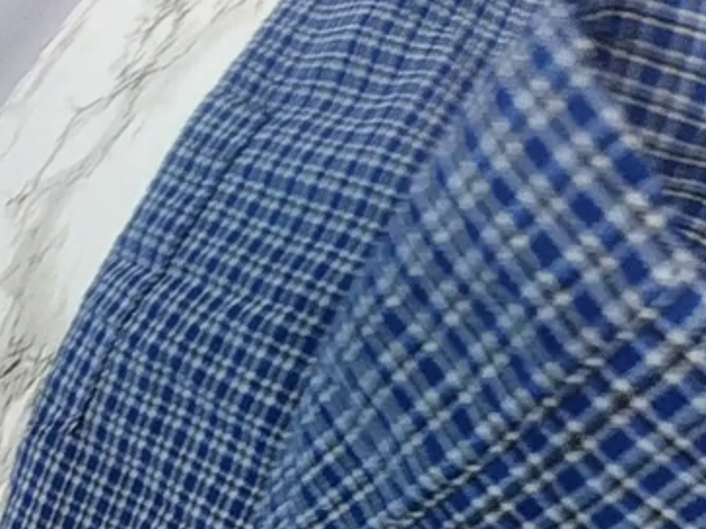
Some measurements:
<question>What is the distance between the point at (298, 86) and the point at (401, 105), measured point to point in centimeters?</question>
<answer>3.8 cm</answer>
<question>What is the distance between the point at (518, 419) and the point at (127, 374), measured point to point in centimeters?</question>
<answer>11.8 cm</answer>
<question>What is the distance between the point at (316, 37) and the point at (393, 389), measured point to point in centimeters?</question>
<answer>13.5 cm</answer>
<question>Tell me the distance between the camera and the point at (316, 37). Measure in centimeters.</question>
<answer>19.6 cm</answer>
